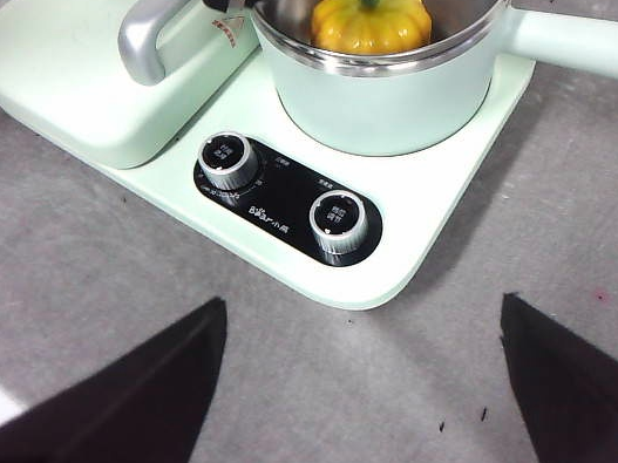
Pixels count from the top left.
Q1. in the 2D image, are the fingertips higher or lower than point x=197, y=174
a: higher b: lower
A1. b

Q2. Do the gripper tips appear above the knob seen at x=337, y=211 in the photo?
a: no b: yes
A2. a

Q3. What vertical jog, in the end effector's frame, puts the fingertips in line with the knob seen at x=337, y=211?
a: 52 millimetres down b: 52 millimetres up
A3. a

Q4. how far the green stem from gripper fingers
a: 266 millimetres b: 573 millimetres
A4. a

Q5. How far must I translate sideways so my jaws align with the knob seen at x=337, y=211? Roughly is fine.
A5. 15 millimetres to the left.

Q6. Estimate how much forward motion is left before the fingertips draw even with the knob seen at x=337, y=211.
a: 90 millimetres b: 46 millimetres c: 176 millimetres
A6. c

